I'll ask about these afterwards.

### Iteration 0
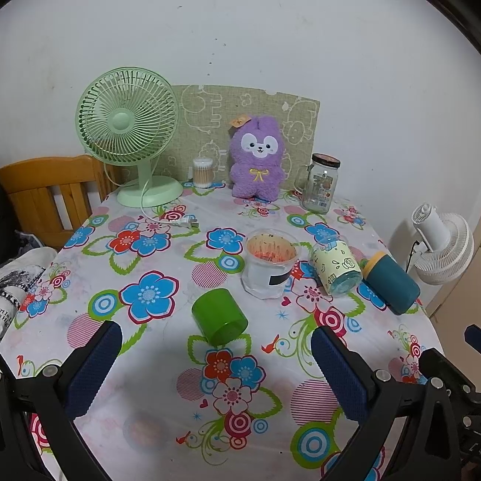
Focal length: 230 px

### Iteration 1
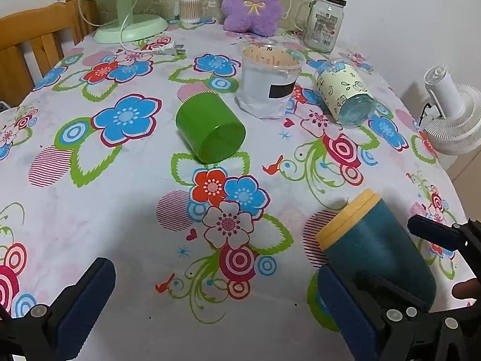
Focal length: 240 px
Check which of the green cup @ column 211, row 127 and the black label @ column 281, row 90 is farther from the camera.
The black label
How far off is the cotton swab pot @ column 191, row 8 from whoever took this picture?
0.457 m
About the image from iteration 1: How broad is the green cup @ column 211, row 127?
0.069 m
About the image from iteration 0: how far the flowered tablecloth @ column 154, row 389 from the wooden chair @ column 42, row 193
0.800 m
